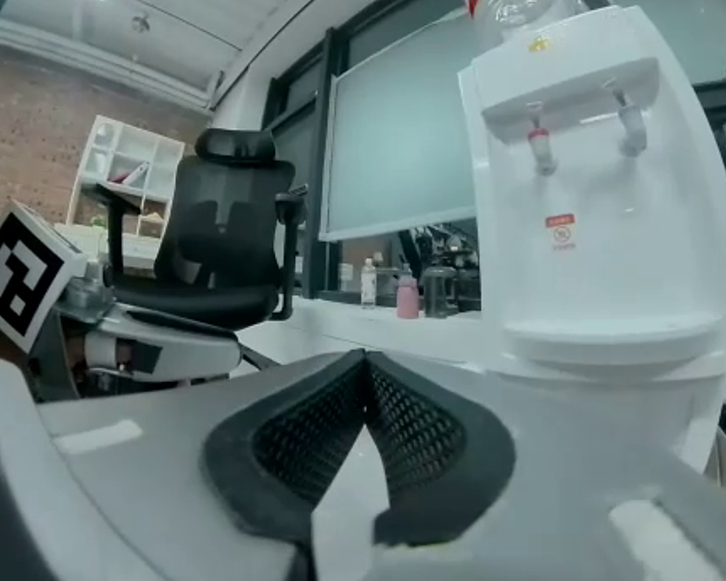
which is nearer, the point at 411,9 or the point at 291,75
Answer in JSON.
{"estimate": "point at 411,9"}
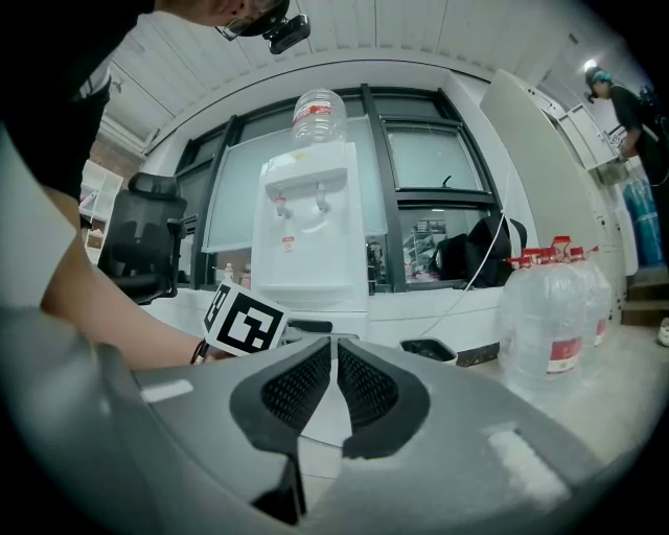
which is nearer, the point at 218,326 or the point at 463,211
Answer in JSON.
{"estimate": "point at 218,326"}
